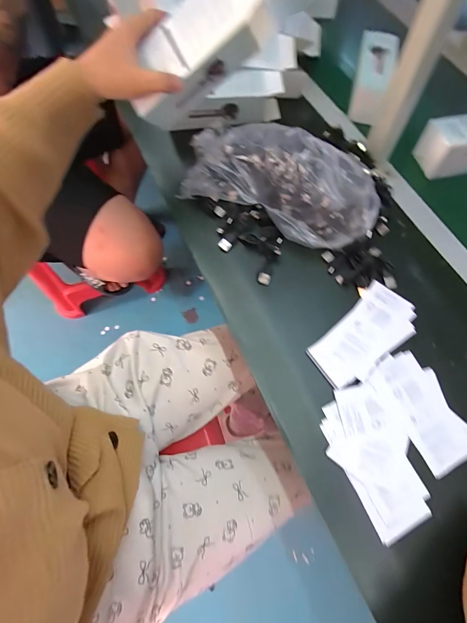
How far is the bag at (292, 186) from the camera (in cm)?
40.8
